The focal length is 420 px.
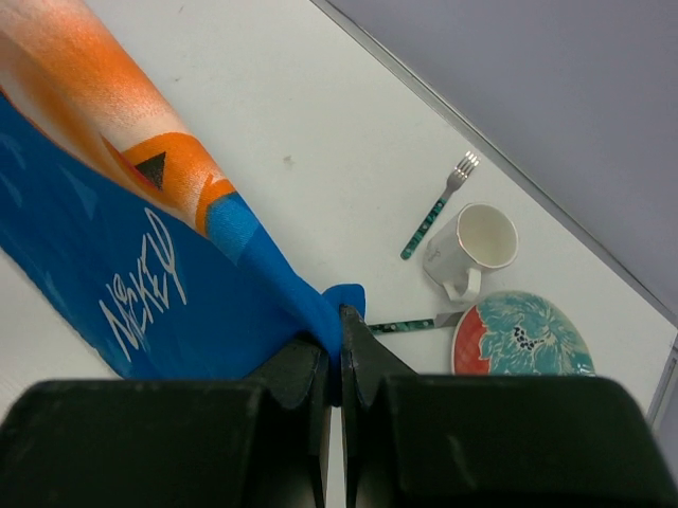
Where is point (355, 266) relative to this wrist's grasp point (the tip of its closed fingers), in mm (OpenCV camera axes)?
(26, -3, 396)

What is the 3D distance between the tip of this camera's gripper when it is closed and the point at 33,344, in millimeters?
418

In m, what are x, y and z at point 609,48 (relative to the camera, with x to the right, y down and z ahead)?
(0.332, -0.247, 0.499)

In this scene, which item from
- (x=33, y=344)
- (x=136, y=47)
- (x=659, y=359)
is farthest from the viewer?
(x=659, y=359)

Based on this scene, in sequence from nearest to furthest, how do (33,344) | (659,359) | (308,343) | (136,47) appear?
(308,343) → (33,344) → (136,47) → (659,359)

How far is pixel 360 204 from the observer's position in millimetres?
579

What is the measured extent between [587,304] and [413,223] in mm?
293

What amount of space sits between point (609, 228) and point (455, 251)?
353mm

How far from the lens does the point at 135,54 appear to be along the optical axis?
57.0 centimetres

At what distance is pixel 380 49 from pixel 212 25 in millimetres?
274

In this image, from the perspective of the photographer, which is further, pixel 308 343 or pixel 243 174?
pixel 243 174

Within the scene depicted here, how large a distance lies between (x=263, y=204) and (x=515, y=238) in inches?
12.30

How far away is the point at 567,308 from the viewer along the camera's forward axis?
1.996ft

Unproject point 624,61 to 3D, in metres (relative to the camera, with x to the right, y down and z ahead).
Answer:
(0.350, -0.231, 0.499)

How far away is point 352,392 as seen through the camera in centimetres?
8.5

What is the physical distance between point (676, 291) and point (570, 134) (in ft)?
1.025

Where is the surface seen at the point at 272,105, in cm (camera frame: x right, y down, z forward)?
(-9.0, -21.2, 59.9)

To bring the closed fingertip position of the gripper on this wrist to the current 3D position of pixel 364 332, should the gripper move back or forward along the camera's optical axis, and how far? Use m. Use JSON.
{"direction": "back", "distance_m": 0.039}

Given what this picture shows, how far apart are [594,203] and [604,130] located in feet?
0.425

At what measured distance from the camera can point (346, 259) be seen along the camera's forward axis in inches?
21.47

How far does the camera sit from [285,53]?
0.640 metres

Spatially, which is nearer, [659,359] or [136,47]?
[136,47]

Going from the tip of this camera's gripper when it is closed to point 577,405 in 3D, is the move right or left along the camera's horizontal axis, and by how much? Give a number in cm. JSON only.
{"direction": "right", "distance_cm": 1.9}

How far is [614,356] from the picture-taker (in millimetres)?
599

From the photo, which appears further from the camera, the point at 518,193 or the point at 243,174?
the point at 518,193

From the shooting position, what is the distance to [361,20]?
2.311ft

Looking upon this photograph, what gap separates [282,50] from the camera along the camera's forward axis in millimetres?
640
